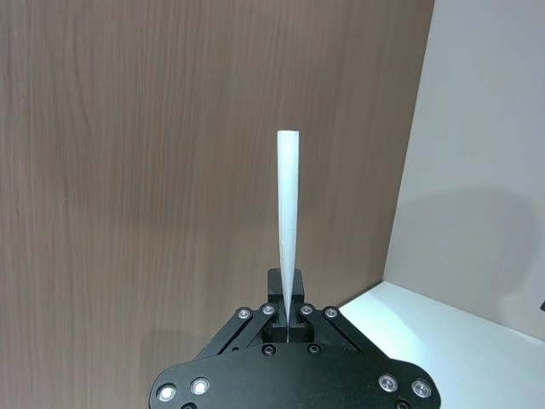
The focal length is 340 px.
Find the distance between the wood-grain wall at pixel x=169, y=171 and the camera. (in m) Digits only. 0.287
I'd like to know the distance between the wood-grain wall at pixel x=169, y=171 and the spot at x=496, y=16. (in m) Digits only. 0.569
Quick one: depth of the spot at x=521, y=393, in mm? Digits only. 430
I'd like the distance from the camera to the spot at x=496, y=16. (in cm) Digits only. 52.7
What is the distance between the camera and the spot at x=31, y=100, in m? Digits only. 0.204
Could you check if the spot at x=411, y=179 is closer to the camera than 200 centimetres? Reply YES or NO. YES.
